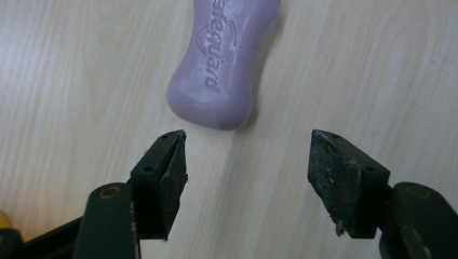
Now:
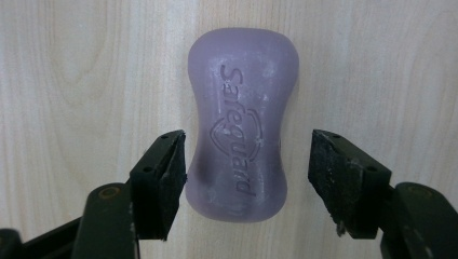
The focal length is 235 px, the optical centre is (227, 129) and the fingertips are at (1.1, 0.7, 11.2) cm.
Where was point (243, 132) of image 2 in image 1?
[221, 37]
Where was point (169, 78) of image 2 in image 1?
[179, 10]
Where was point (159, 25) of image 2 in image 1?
out of view
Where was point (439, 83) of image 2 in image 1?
[404, 52]
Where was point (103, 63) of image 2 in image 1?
out of view
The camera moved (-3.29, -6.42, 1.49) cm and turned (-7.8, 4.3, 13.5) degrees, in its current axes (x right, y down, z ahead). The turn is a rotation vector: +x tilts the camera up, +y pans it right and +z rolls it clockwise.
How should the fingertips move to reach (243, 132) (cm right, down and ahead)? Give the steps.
In image 1: (221, 37)
Lens distortion: small
Without the rotation = (221, 37) rotated by (7.8, -4.3, -13.5) degrees = (176, 4)
Parallax in y = 4 - 132 = -128 px
Pixels from centre = 4 - 129 = -125 px
Depth = (focal length * move down - pixels from centre * move ahead) / parallax = (235 * (-6.42) - (-125) * 1.49) / (-128) = (-1508.7 - (-186.25)) / (-128) = -1322.45 / (-128) = 10.3 cm
Right of the camera = (x - centre x) * depth / focal length = (243 - 227) * 10.3 / 235 = 0.7 cm
Down from the camera = (y - centre y) * depth / focal length = (132 - 129) * 10.3 / 235 = 0.1 cm
Offset = (right, down, depth) - fingertips = (0.7, 0.1, 10.3) - (1.1, 0.7, 11.2) = (-0.4, -0.6, -0.9) cm
Is that point where the fingertips would close? yes
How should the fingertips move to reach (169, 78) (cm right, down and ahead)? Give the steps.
In image 1: (179, 10)
Lens distortion: small
Without the rotation = (179, 10) rotated by (7.8, -4.3, -13.5) degrees = (122, -18)
Parallax in y = -18 - 78 = -96 px
Pixels from centre = -18 - 129 = -147 px
Depth = (focal length * move down - pixels from centre * move ahead) / parallax = (235 * (-6.42) - (-147) * 1.49) / (-96) = (-1508.7 - (-219.03)) / (-96) = -1289.67 / (-96) = 13.4 cm
Right of the camera = (x - centre x) * depth / focal length = (169 - 227) * 13.4 / 235 = -3.3 cm
Down from the camera = (y - centre y) * depth / focal length = (78 - 129) * 13.4 / 235 = -2.9 cm
Offset = (right, down, depth) - fingertips = (-3.3, -2.9, 13.4) - (1.1, 0.7, 11.2) = (-4.4, -3.6, 2.2) cm
Is that point where the fingertips would close? no
